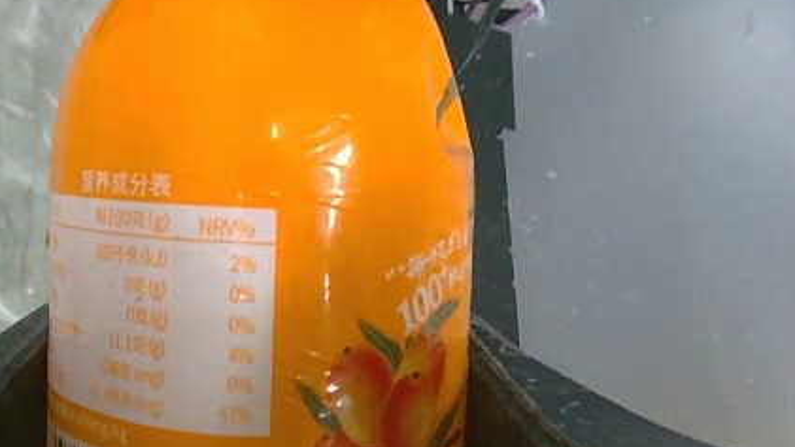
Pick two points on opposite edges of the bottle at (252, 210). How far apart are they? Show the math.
Real size: about 5.4 cm
Opposite edges: (52, 209), (471, 213)
Size in pixels = sqrt((471 - 52)^2 + (213 - 209)^2) = 419 px
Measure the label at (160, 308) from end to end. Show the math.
Real size: about 2.5 cm
Opposite edges: (157, 427), (163, 205)
Size in pixels = sqrt((163 - 157)^2 + (427 - 205)^2) = 222 px
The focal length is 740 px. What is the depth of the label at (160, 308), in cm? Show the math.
Distance from the camera = focal length * real size / size in pixels = 740 * 2.5 / 222 = 8.3 cm
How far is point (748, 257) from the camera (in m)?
0.435
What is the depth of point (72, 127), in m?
0.092
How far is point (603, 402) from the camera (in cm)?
9.2
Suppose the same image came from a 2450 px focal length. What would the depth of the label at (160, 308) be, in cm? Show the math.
Distance from the camera = focal length * real size / size in pixels = 2450 * 2.5 / 222 = 27.6 cm
